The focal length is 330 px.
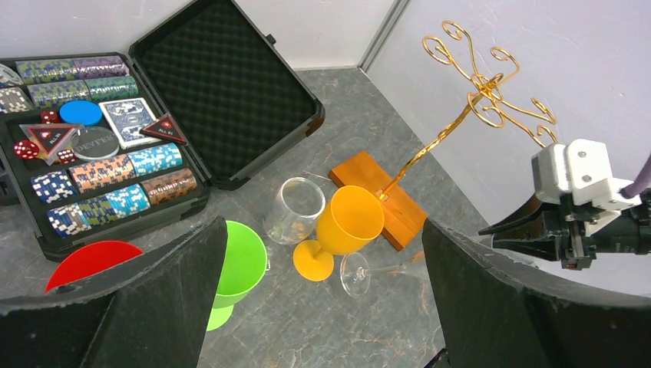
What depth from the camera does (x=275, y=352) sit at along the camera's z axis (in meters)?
0.461

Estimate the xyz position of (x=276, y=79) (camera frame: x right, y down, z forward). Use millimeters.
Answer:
(-89, -174, 544)

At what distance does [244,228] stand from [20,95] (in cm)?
38.5

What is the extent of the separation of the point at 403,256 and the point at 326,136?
0.314 meters

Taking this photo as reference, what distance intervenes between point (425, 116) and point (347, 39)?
1.005ft

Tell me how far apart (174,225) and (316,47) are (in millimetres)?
603

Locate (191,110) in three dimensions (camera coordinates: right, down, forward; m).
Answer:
(-0.238, -0.128, 0.565)

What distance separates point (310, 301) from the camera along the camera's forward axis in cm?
52.3

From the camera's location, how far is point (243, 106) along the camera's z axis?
1.819ft

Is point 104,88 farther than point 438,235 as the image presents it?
Yes

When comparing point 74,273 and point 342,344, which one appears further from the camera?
point 342,344

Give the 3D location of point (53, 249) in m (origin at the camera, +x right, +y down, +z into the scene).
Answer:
(-0.320, 0.075, 0.379)

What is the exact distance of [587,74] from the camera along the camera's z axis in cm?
64.2

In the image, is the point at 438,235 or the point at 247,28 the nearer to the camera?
the point at 438,235

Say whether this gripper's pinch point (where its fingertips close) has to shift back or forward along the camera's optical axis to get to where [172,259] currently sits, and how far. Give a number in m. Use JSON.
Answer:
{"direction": "back", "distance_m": 0.053}

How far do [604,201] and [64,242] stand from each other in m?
0.528

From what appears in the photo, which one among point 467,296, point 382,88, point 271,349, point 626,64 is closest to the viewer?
point 467,296

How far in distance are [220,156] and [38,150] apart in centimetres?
23.2

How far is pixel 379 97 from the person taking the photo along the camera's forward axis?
3.140ft

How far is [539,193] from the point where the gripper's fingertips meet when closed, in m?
0.196

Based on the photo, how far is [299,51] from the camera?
0.853 metres

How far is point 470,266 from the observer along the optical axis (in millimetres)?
100

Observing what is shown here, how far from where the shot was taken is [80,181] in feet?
1.374

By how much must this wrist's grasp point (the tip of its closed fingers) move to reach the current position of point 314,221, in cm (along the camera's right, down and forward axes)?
(-1.8, 2.7, 25.8)

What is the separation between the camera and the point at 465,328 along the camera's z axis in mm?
103

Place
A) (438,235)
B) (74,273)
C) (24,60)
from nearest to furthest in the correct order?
(438,235), (74,273), (24,60)

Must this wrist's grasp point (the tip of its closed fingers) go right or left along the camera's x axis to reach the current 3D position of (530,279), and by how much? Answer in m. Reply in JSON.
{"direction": "right", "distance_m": 0.051}
